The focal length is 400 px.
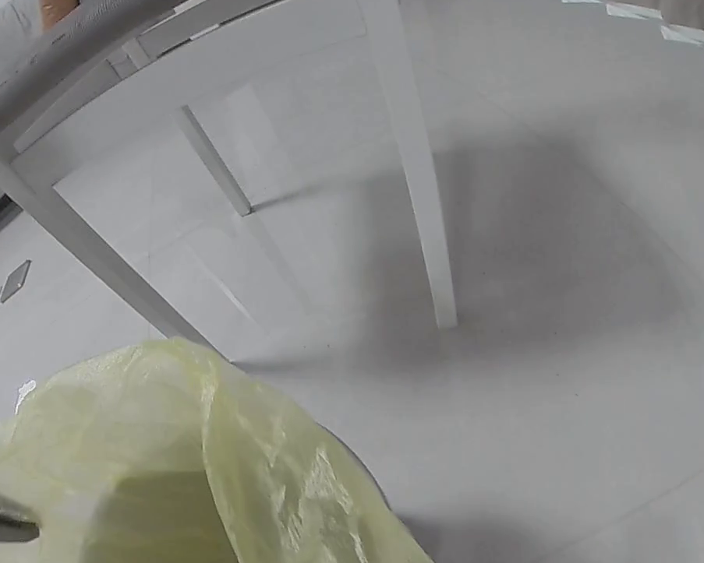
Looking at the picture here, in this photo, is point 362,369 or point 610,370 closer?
point 610,370

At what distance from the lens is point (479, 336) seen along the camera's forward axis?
48.6 cm

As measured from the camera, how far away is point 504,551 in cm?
31.9

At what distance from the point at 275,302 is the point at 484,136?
49.3 cm

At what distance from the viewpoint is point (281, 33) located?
26.0 cm

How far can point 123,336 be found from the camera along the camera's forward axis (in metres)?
0.715

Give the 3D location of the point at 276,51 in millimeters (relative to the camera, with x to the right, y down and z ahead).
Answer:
(-50, -158, 269)

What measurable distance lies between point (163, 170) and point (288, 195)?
1.828ft

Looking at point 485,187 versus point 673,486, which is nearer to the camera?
point 673,486

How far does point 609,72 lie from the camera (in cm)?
83.3

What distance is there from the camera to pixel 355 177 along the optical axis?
782 millimetres

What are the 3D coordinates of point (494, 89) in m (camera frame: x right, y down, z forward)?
(0.307, -0.437, 0.871)

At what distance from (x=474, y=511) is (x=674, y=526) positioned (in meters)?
0.211

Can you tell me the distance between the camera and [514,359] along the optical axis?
0.452m

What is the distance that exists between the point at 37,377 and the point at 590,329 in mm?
1047

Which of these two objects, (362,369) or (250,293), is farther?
(250,293)

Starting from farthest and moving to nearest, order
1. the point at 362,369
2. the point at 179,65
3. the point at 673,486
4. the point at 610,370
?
the point at 362,369, the point at 610,370, the point at 673,486, the point at 179,65

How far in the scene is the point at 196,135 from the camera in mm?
688

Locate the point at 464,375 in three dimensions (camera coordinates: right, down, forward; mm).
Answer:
(133, 106, 458)

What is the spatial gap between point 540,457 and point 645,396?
0.468 feet

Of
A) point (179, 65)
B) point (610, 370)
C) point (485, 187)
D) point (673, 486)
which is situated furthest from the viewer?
point (485, 187)

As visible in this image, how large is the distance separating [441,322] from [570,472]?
0.758 ft

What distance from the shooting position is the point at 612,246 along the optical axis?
1.693 ft
